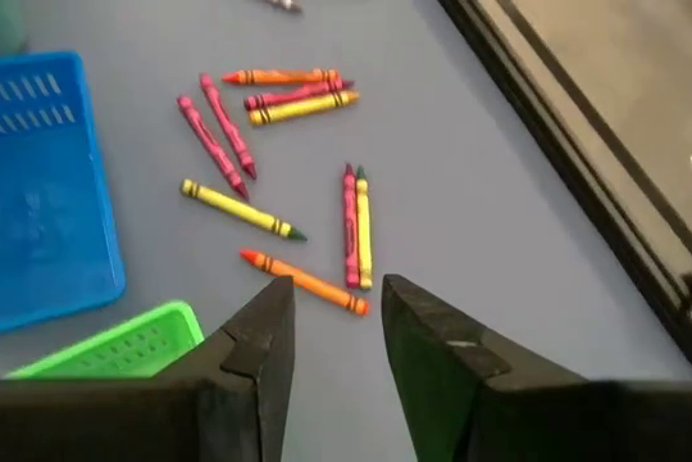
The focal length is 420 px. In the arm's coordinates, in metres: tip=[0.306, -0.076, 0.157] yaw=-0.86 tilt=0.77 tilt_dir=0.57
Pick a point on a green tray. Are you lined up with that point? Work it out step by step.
Green tray: pixel (122, 347)
Where the gripper would land if lowered straight down: (280, 361)
Gap right in the image ≈ -0.084 m
Gap up in the image ≈ 0.001 m
Image right, in the arm's axes = (cos(yaw), sin(yaw)) = (cos(-0.86), sin(-0.86)) = (0.652, -0.758)
Image up, in the arm's axes = (-sin(yaw), cos(yaw)) = (0.758, 0.652)
Move = gap right × image right + gap up × image up = -0.084 × (0.652, -0.758) + 0.001 × (0.758, 0.652) = (-0.054, 0.064) m
Target = tip + move = (0.306, -0.076) + (-0.054, 0.064) = (0.252, -0.012) m
Length of the move = √((-0.054)² + 0.064²) = 0.084 m
Lined up (within 0.02 m)? 0.084 ≥ 0.02, so no
